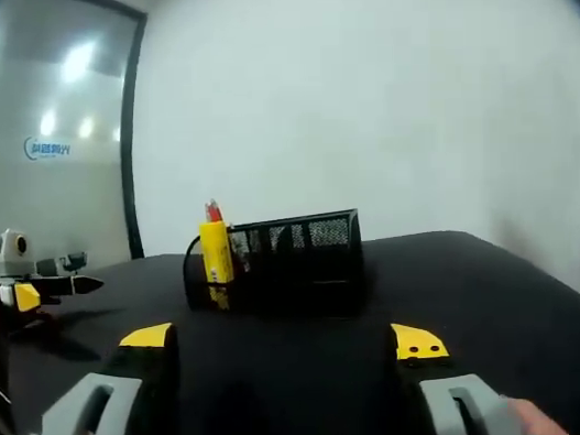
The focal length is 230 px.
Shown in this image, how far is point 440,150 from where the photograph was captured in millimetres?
496

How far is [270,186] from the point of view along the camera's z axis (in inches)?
26.87

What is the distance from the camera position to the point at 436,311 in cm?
17.4

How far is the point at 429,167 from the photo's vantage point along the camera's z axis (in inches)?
20.27

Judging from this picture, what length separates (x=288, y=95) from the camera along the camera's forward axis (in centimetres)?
63.1

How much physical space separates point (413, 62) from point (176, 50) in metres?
0.98

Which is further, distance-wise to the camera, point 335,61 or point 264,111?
point 264,111

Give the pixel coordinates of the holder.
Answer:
(287, 257)

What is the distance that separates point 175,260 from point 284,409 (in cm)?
74.2

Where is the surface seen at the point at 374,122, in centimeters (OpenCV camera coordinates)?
(22.5, -25.2, 55.5)

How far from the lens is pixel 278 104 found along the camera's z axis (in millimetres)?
645

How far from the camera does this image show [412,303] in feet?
0.67

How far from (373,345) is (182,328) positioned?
0.678 feet

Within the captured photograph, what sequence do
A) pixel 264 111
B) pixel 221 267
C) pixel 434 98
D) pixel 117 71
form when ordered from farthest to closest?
pixel 117 71 > pixel 264 111 > pixel 434 98 > pixel 221 267

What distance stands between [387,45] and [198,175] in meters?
0.76

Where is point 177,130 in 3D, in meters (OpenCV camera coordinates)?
(-0.439, -0.345, 0.799)

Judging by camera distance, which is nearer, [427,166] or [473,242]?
[473,242]

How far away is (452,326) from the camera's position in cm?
14.1
